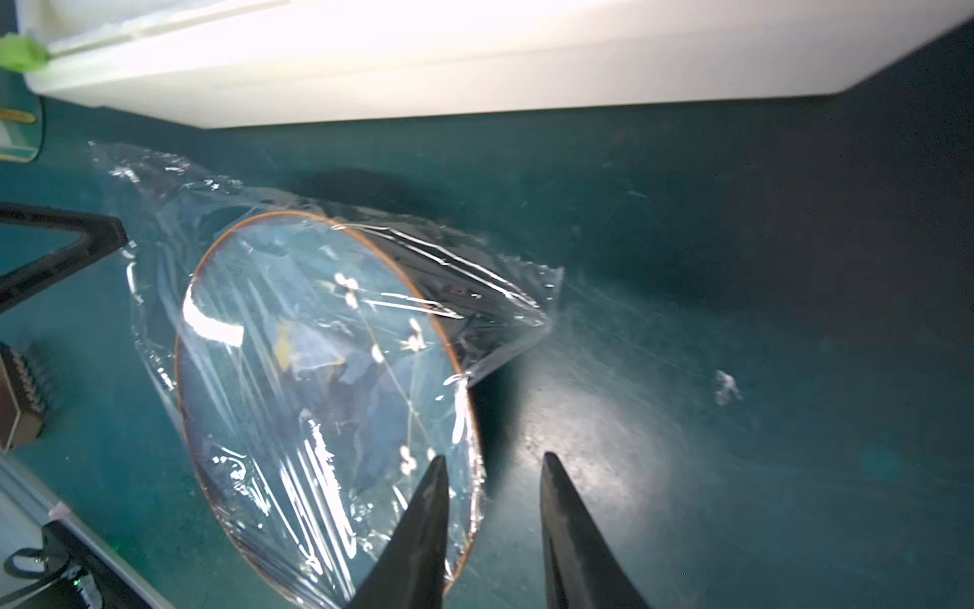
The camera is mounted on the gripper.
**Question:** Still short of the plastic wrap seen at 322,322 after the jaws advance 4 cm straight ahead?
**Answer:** yes

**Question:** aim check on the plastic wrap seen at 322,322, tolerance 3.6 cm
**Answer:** no

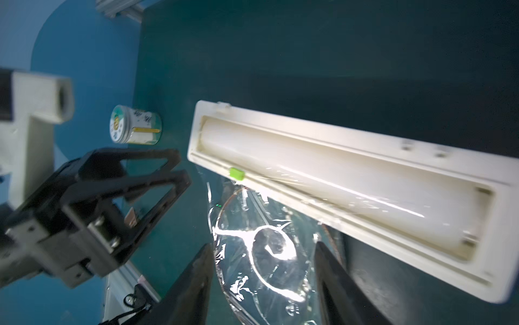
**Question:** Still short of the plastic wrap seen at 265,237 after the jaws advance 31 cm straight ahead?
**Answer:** no

